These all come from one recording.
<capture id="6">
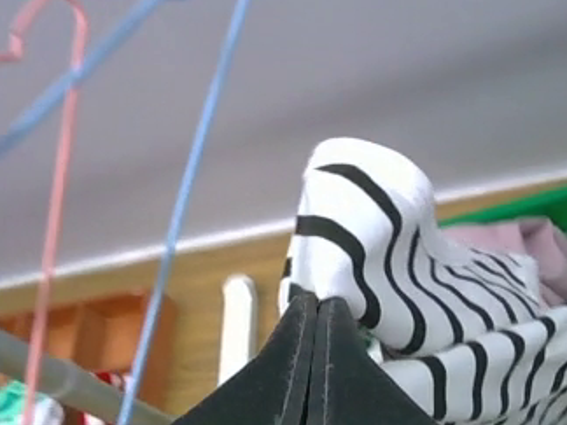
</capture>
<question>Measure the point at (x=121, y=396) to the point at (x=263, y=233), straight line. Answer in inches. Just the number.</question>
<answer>12.5</answer>
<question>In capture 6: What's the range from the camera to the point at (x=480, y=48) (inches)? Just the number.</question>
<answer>21.3</answer>
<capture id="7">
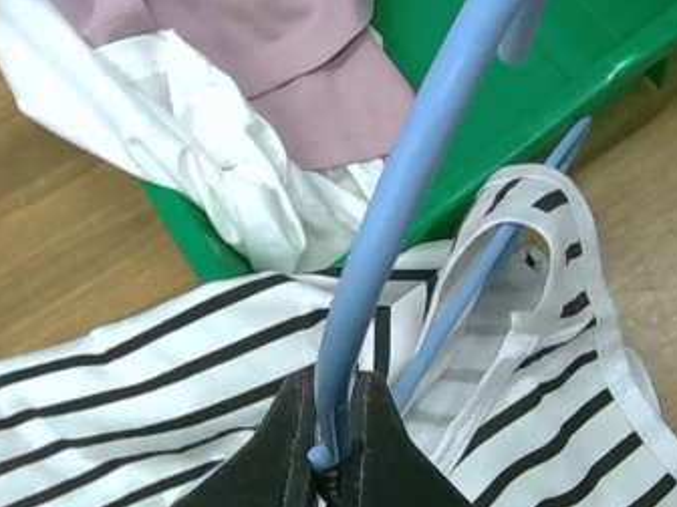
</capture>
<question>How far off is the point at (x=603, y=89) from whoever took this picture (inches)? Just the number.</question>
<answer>11.4</answer>
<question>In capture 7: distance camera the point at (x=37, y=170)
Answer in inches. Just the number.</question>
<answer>16.6</answer>
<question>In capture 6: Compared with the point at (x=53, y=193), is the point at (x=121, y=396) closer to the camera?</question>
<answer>Yes</answer>
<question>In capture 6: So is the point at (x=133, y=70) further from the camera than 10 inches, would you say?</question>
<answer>Yes</answer>
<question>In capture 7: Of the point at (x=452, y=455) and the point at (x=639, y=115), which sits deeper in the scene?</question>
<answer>point at (x=639, y=115)</answer>
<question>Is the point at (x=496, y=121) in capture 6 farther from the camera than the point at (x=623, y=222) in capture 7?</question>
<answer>Yes</answer>
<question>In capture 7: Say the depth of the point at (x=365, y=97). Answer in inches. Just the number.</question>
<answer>14.1</answer>
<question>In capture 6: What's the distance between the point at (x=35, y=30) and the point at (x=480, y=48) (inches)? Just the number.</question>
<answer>13.8</answer>
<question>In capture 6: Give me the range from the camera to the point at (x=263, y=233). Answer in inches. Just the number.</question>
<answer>30.7</answer>
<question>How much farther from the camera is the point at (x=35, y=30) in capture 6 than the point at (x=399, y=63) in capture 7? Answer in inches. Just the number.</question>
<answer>7.2</answer>
